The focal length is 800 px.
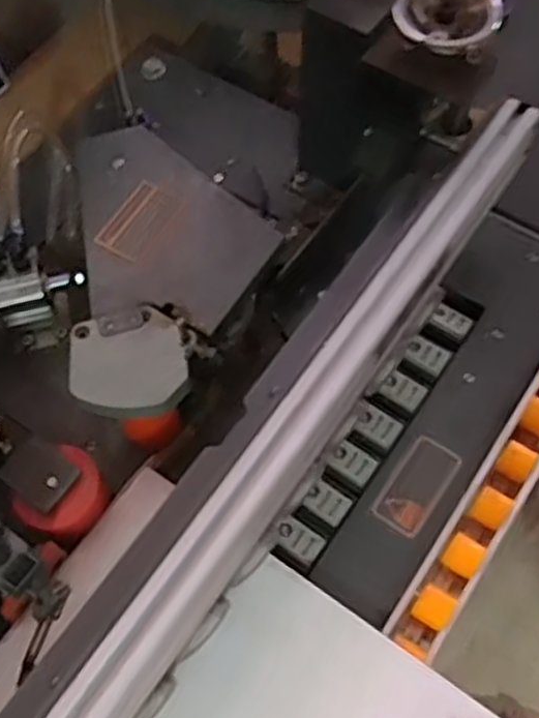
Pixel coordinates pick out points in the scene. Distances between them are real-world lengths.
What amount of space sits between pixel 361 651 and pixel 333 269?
0.326 metres

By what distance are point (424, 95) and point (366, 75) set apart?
0.047 metres

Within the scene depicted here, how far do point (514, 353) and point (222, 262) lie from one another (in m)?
0.268

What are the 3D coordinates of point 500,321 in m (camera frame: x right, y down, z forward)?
(0.201, -0.033, 0.704)

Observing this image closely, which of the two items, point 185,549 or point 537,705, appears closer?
point 185,549

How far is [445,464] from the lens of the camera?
0.651 metres

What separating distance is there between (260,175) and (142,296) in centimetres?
25.2

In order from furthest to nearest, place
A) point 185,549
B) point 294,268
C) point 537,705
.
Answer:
point 537,705
point 294,268
point 185,549

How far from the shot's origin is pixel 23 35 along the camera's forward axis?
1.008 meters

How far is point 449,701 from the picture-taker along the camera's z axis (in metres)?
0.547

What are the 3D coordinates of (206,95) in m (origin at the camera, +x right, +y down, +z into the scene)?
(-0.068, -0.282, 0.845)

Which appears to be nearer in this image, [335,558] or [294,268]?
[335,558]

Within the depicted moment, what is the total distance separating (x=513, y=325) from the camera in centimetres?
70.2

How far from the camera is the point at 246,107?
83.4cm

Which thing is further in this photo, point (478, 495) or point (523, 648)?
point (523, 648)

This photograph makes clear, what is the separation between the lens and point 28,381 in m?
0.723

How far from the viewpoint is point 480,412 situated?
67.4cm

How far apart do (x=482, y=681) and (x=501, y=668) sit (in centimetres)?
3.7

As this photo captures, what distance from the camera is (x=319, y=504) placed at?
634 millimetres

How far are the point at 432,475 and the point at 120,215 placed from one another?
1.066ft

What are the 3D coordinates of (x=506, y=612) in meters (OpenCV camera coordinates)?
(0.381, 0.408, 1.324)

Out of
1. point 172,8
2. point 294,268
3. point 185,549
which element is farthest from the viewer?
point 172,8

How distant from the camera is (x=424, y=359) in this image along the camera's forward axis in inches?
27.13
